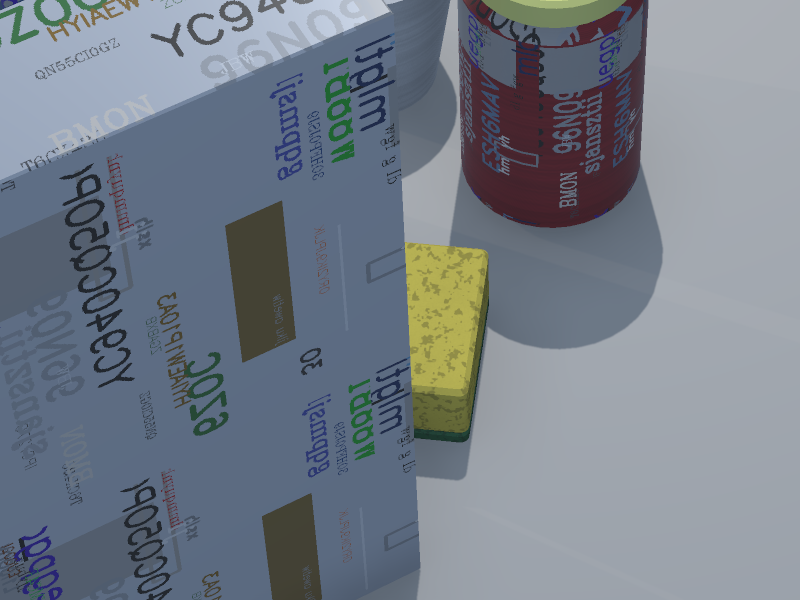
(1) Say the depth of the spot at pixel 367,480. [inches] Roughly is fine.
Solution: The depth of the spot at pixel 367,480 is 43 inches.
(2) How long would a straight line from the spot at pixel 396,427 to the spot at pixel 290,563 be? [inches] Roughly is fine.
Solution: The distance from the spot at pixel 396,427 to the spot at pixel 290,563 is 3 inches.
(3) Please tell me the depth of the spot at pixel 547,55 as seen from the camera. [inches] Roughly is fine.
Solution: The z-distance from the camera to the spot at pixel 547,55 is 46 inches.
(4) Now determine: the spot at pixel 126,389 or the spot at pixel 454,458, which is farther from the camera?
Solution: Seen from the camera, of the spot at pixel 126,389 and the spot at pixel 454,458 the further one is the spot at pixel 454,458.
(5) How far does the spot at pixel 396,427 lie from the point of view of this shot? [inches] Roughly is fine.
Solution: Looking through the camera, the spot at pixel 396,427 is about 43 inches away.
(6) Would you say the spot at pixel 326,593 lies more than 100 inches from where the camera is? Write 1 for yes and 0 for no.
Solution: 0
